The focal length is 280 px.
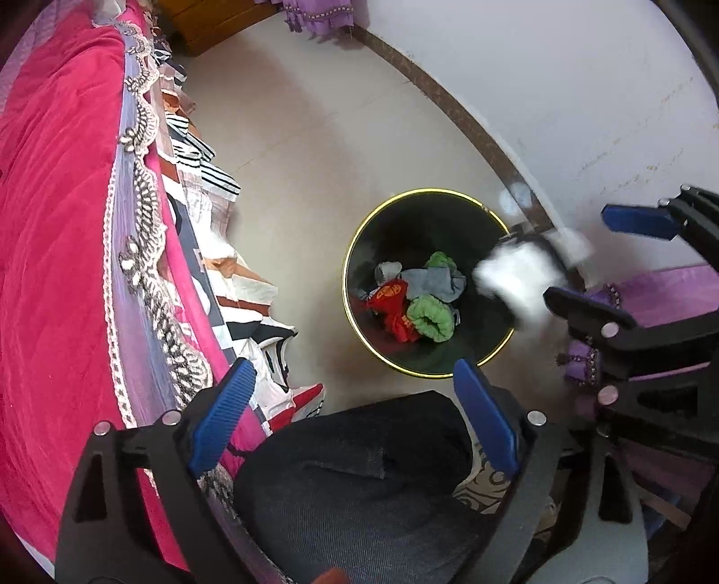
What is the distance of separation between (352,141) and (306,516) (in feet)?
2.306

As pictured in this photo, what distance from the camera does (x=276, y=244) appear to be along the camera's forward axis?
607mm

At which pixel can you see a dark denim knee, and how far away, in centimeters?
(359, 471), 15.6 centimeters

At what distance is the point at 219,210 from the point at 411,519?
0.564 meters

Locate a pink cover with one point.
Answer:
(59, 202)

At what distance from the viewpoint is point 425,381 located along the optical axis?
550 mm

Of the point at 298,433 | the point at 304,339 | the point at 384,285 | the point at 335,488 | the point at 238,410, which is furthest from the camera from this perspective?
the point at 304,339

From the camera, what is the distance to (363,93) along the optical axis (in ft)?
2.072

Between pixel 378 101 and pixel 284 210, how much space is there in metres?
0.395

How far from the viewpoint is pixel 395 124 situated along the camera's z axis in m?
0.612

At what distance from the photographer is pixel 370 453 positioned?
0.169 metres

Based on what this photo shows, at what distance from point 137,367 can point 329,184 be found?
1.845 feet

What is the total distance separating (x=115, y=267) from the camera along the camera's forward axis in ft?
0.495

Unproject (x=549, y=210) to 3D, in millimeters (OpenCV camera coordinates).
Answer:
(430, -166, 473)

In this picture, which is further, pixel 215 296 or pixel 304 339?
pixel 304 339

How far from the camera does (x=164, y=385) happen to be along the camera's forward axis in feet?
0.496

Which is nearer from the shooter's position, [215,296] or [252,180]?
[215,296]

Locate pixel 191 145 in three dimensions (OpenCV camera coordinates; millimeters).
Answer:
(-334, -295, 449)

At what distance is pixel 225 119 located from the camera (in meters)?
0.671

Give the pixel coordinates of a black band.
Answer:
(556, 257)
